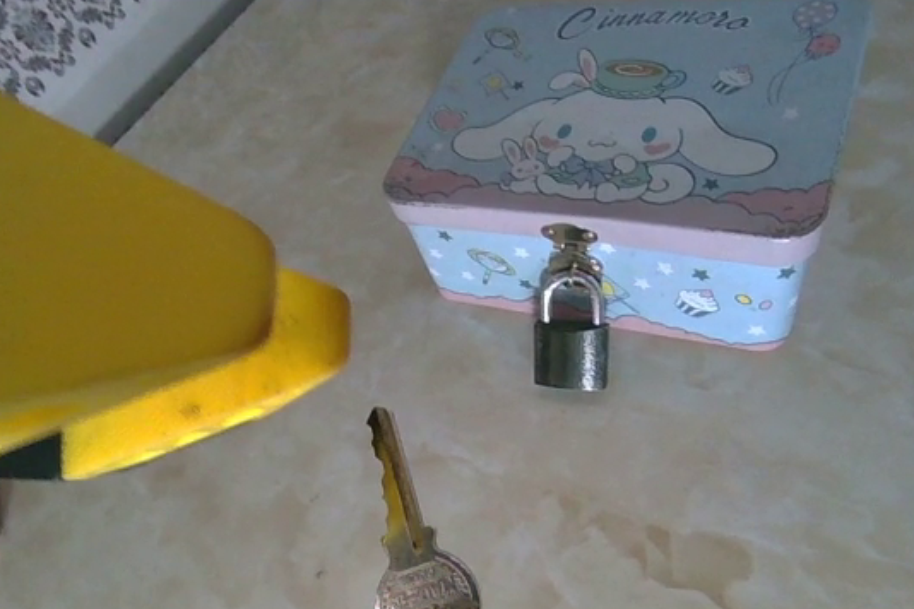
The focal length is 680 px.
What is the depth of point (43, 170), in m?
0.062
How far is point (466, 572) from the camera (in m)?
0.099
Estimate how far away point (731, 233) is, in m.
0.229
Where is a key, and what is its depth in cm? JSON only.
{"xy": [427, 582], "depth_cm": 9.8}
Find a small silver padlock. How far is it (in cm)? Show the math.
Location: (570, 346)
Endpoints: (571, 226), (571, 389)
Apparent span = 389 - 226 = 163 px
True span ≈ 6.9 cm
Depth = focal length * true span / apparent span = 680 * 6.9 / 163 = 28.8 cm
